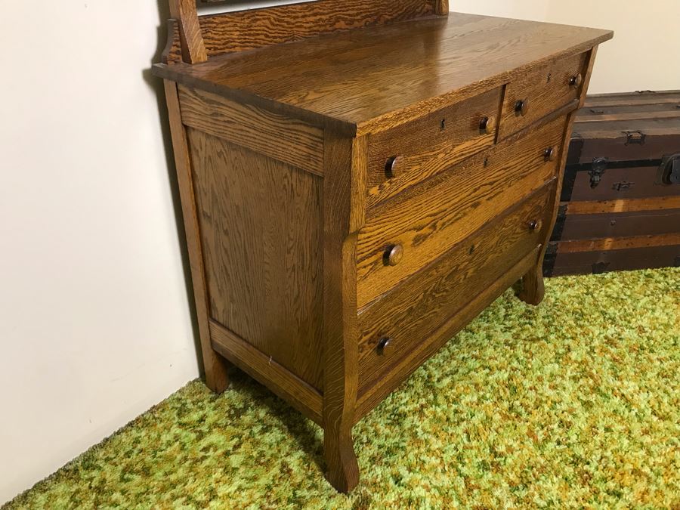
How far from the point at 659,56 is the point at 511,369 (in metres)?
1.71

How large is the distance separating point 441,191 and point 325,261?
0.36 metres

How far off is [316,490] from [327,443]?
0.48ft

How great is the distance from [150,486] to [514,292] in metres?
1.43

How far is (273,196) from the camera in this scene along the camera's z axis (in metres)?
1.17

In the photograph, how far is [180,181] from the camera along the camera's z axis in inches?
53.5

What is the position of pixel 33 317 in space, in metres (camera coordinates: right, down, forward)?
(-0.69, 0.14, 1.25)

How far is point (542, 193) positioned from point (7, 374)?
1585mm

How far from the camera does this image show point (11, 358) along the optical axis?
1.23m

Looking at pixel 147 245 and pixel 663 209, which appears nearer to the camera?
pixel 147 245

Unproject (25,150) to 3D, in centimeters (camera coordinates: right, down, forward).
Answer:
(-64, -21, 113)

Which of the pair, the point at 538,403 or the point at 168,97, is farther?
the point at 538,403

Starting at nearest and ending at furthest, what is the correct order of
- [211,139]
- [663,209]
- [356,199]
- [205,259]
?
[356,199]
[211,139]
[205,259]
[663,209]

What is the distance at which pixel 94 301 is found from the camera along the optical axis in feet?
4.45

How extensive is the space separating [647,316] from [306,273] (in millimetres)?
1454

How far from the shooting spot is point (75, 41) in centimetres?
113

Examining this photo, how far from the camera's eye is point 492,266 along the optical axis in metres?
1.70

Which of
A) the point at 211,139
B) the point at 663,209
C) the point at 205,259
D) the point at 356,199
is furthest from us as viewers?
the point at 663,209

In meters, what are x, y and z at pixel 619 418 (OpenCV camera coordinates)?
(0.81, 0.47, 1.60)

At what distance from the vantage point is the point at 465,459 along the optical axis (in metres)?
1.47

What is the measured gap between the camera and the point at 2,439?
1272 millimetres

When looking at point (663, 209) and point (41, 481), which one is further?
point (663, 209)

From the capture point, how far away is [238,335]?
58.3 inches
